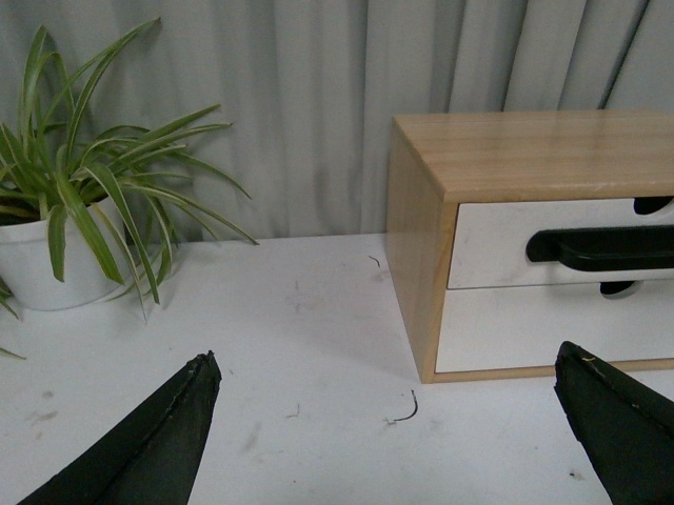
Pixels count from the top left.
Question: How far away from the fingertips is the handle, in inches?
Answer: 12.3 inches

